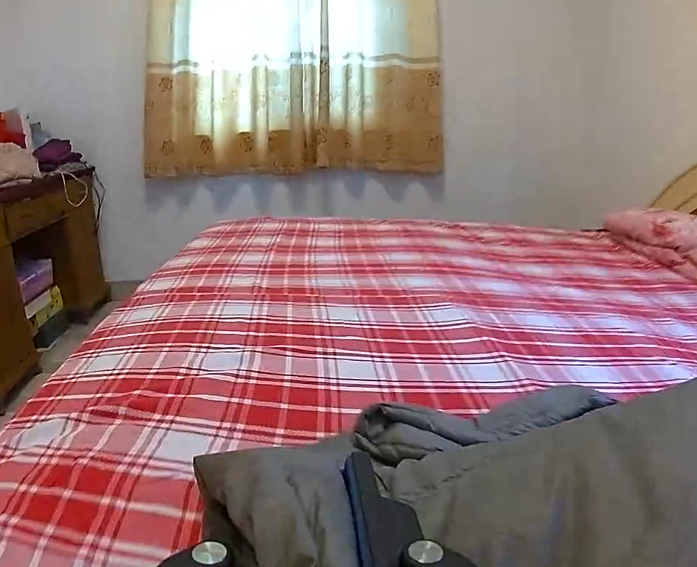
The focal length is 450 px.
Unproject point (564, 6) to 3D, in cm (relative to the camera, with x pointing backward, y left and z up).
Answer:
(-198.5, -125.9, 163.1)

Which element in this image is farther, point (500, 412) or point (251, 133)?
point (251, 133)

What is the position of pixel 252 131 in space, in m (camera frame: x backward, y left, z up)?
(-2.108, 0.463, 0.769)

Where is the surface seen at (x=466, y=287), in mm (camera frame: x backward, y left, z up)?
(-815, -221, -4)

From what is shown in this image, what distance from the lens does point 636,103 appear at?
6.110 ft

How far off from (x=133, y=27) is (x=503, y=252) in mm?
2153

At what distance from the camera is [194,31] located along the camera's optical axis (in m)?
1.916

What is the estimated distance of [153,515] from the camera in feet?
0.926

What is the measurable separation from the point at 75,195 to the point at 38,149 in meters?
0.358

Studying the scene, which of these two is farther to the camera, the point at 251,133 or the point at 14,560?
the point at 251,133

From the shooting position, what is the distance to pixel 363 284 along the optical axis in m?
0.814

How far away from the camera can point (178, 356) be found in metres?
0.528

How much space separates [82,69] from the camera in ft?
6.338

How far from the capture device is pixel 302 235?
1210mm

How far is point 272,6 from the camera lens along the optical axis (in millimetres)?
1919

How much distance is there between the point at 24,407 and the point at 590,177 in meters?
2.751

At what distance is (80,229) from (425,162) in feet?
5.857

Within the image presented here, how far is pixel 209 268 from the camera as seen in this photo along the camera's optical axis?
2.973ft

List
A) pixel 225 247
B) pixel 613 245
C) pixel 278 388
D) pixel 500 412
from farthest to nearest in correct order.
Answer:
pixel 613 245 > pixel 225 247 > pixel 278 388 > pixel 500 412

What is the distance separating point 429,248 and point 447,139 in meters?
1.370

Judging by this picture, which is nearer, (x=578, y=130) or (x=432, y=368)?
(x=432, y=368)

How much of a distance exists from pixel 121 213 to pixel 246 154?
2.549ft

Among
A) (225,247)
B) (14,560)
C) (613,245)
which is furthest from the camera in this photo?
(613,245)
